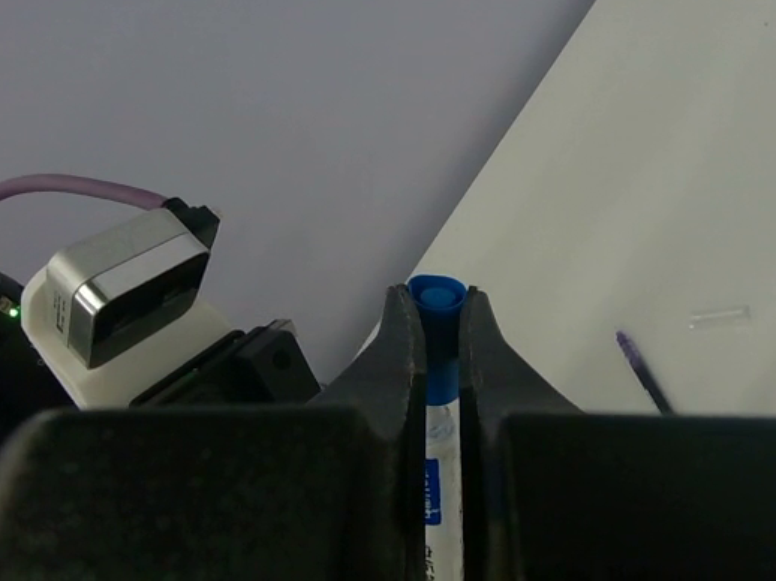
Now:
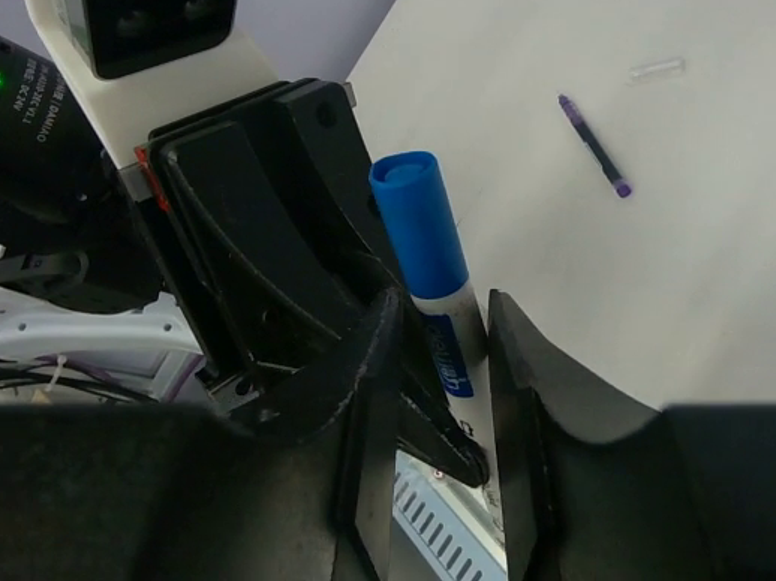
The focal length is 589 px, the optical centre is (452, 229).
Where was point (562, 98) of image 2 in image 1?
[620, 335]
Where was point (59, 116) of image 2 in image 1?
hidden
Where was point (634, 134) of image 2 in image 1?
[699, 385]
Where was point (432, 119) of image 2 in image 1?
hidden
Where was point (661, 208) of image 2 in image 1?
hidden
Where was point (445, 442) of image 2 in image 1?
moved
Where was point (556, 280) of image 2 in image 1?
hidden
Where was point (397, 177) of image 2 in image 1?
moved
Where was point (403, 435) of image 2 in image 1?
moved
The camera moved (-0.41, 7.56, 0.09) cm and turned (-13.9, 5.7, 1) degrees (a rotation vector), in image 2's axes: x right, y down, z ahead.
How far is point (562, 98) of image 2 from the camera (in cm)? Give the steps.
Same point in image 1: (620, 335)
Lens distortion: small
Corrected for the turn = (620, 335) rotated by (13.9, -5.7, -1) degrees = (557, 188)
Shift in y = 188 - 98 = 90 px
Pixels from centre = 188 - 229 = -41 px
Depth = (focal length * move down - pixels from centre * move ahead) / shift = (589 * 7.56 - (-41) * 0.09) / 90 = (4452.84 - (-3.69)) / 90 = 4456.53 / 90 = 49.5 cm
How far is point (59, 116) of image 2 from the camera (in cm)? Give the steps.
Same point in image 1: hidden, so can't triangulate
Depth: about 20.3 cm
